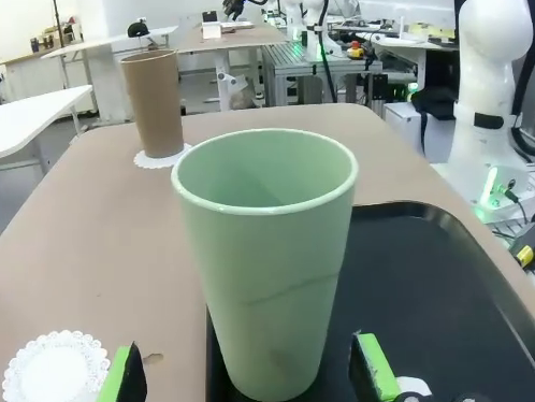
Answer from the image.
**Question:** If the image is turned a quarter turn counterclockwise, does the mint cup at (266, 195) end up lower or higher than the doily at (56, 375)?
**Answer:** higher

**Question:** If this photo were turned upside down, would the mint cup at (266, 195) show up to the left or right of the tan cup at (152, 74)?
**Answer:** left

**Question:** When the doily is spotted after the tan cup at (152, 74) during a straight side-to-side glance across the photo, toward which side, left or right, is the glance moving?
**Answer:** left

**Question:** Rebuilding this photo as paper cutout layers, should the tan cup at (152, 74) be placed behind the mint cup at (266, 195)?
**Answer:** yes

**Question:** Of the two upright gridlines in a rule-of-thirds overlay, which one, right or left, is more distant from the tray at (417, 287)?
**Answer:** left

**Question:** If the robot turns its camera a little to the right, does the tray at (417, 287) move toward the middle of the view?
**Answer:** yes

